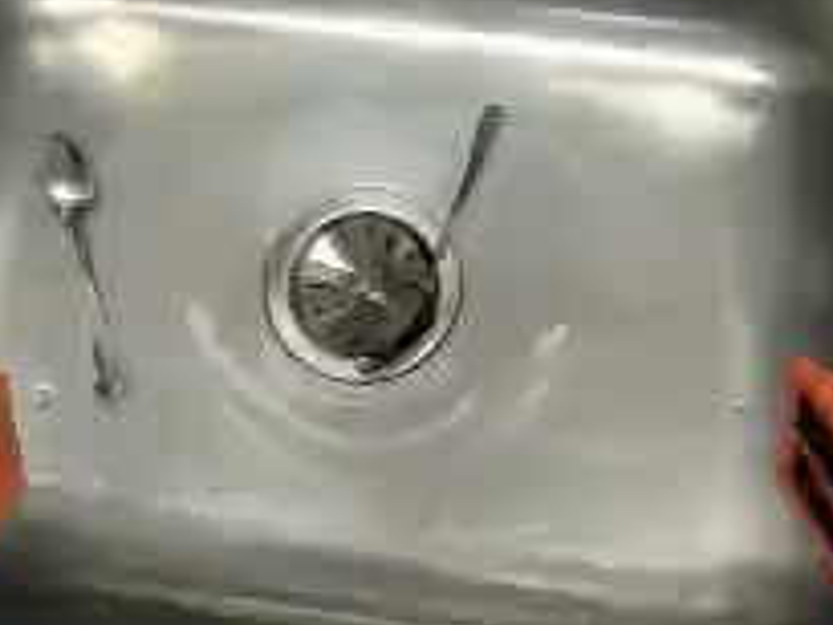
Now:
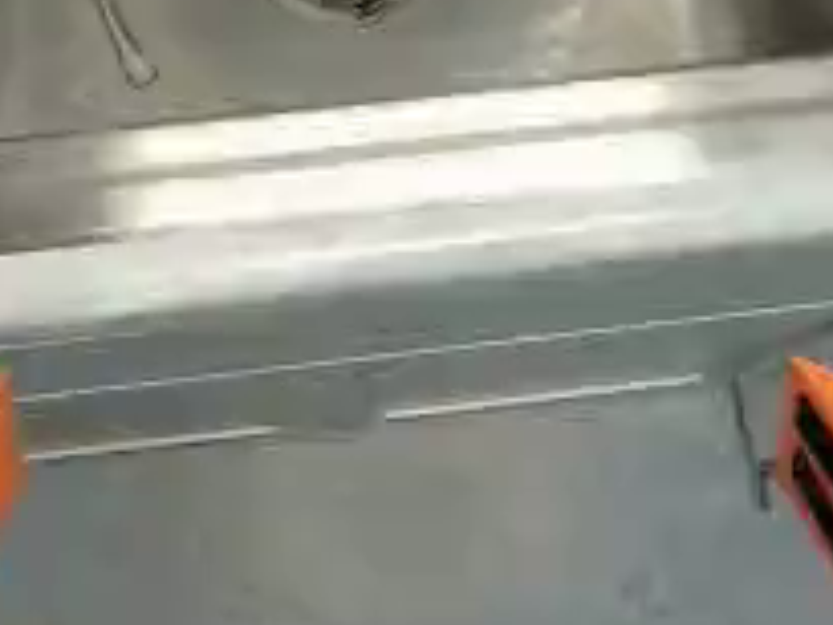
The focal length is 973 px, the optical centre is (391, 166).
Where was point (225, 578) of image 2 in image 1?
out of view
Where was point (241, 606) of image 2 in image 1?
out of view
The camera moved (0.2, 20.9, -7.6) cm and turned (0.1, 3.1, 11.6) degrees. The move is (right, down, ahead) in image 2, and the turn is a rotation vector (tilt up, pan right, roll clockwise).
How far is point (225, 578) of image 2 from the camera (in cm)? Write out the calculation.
Match in image 1: out of view, so can't triangulate
Depth by eye ≈ 108.0 cm
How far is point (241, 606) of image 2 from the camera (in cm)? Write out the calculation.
Match in image 1: out of view, so can't triangulate
Depth by eye ≈ 106.7 cm
